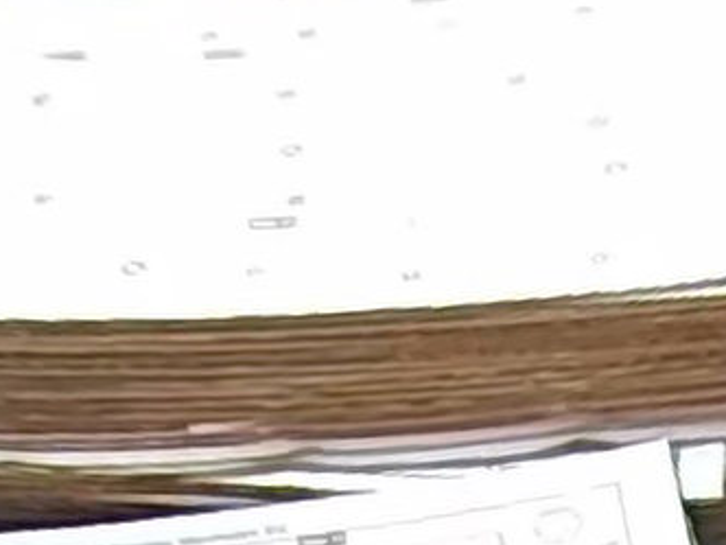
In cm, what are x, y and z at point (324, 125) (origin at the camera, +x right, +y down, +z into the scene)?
(-1.4, -5.5, 63.1)

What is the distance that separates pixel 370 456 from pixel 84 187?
148 millimetres

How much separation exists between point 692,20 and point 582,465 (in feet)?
0.780

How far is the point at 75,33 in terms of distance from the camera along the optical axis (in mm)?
725

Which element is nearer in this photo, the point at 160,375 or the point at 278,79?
the point at 160,375

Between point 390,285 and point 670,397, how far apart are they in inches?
4.74

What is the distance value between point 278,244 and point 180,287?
0.141 feet

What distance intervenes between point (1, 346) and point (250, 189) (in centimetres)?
10.7

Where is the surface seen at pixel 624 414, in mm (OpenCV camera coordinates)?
(99, 53, 611)

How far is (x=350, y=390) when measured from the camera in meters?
0.603

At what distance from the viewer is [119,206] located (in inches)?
24.00

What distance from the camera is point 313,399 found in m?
0.607

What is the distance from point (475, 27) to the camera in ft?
2.331

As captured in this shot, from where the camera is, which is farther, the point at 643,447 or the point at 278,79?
the point at 278,79

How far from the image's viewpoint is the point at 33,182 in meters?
0.634

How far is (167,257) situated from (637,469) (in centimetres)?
18.4

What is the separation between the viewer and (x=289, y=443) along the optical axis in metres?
0.622

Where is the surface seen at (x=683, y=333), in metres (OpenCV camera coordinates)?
(0.113, 0.021, 0.574)

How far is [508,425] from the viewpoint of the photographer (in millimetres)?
614

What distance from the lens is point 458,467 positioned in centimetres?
61.0

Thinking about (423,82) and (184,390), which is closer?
(184,390)
